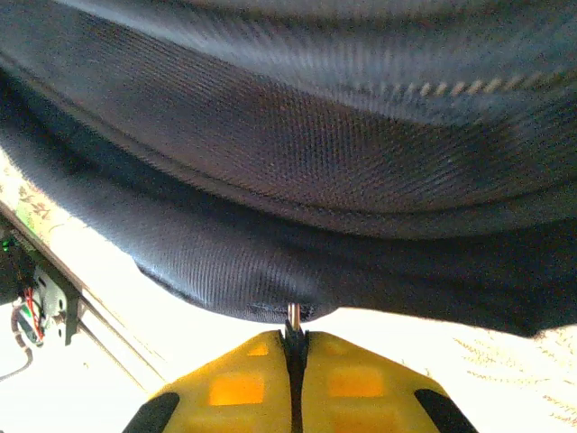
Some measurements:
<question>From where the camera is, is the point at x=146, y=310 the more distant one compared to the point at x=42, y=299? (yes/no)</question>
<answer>No</answer>
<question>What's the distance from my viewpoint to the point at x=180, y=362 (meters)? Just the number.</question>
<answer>0.245</answer>
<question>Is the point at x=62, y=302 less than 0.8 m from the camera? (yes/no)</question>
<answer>Yes</answer>
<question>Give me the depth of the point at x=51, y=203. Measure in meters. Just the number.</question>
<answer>0.310</answer>
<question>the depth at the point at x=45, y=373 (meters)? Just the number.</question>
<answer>0.397</answer>
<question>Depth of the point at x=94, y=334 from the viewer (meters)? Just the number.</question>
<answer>0.315</answer>
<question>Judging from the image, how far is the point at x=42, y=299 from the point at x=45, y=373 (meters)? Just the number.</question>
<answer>0.116</answer>
